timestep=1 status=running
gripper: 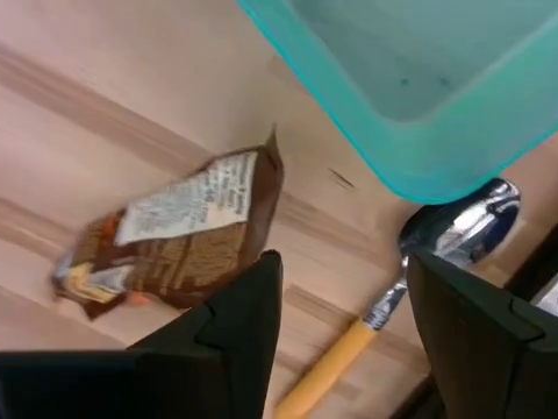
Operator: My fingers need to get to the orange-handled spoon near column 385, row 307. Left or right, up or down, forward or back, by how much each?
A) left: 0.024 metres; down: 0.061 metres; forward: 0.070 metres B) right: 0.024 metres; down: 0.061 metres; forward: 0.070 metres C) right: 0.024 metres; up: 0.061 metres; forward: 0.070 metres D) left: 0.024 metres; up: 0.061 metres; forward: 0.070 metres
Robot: B
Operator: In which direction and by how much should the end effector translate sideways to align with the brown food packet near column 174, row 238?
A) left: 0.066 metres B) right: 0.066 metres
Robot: A
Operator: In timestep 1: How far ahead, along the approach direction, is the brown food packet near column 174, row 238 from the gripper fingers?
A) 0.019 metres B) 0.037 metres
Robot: B
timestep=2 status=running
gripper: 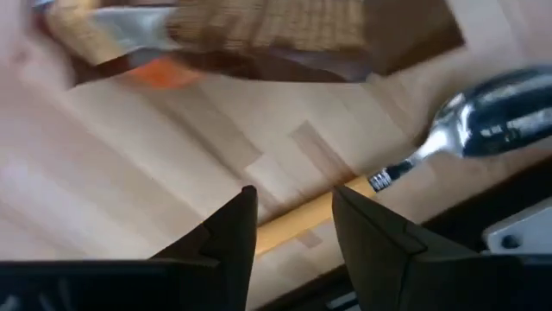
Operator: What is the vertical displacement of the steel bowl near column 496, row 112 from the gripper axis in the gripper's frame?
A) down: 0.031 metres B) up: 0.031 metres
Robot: B
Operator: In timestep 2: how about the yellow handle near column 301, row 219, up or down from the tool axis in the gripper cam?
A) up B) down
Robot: B
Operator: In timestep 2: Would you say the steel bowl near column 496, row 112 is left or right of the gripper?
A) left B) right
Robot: B
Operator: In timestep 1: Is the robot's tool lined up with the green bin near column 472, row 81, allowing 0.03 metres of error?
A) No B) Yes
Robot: A
